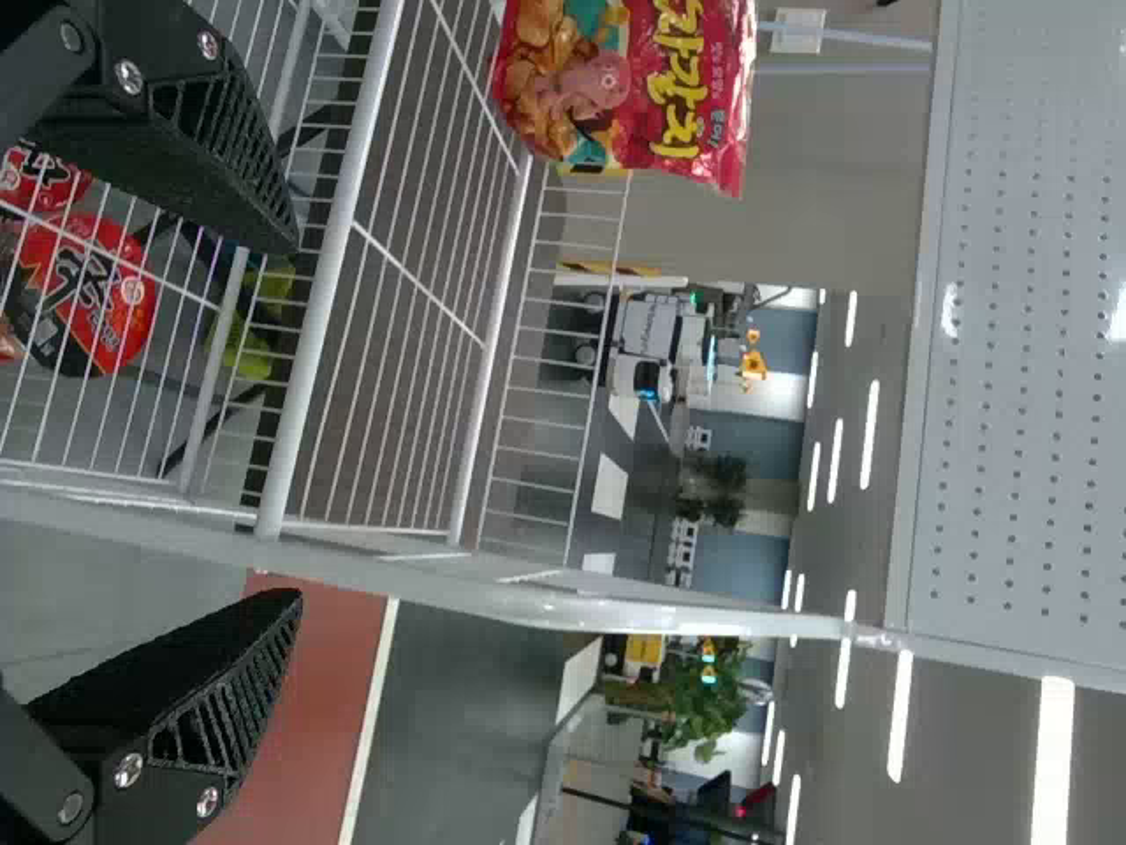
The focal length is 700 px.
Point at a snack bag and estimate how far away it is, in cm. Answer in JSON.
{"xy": [643, 90], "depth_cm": 53.1}
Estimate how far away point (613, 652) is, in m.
8.332
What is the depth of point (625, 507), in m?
8.181
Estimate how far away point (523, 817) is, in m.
5.166
